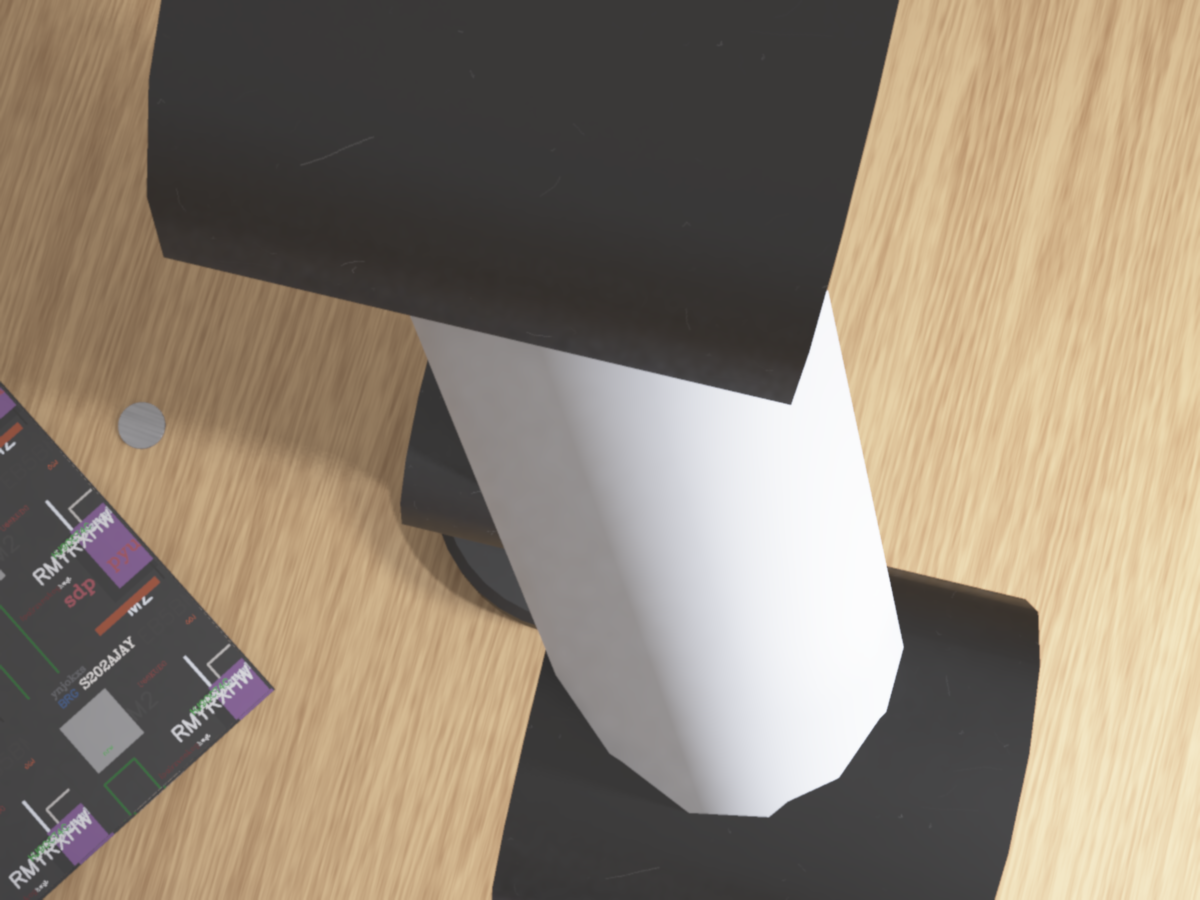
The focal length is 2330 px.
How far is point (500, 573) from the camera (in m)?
0.87
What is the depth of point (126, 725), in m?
0.89
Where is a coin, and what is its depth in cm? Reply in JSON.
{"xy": [141, 425], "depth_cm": 91.3}
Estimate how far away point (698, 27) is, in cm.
30.0
